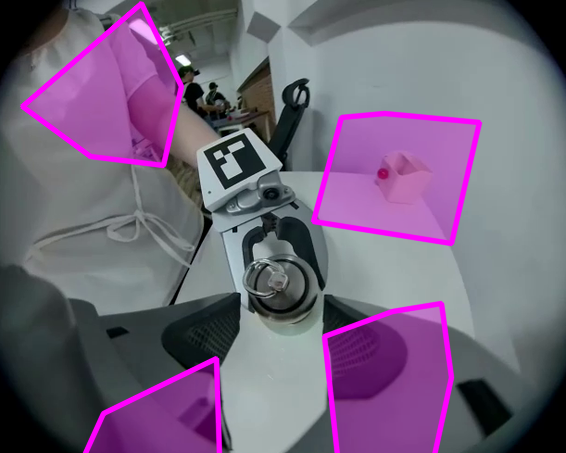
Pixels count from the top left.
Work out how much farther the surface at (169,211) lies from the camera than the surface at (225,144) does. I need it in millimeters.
98 millimeters.
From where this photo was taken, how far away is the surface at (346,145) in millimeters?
788 millimeters.
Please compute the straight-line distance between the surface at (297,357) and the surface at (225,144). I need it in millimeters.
299 millimeters.
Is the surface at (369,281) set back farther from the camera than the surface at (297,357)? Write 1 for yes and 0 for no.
1
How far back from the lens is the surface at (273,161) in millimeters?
147 millimeters.
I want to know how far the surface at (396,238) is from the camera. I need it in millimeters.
260 millimeters.
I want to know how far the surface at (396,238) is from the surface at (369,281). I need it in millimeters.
130 millimeters.
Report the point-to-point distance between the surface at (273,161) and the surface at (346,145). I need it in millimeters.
891 millimeters.
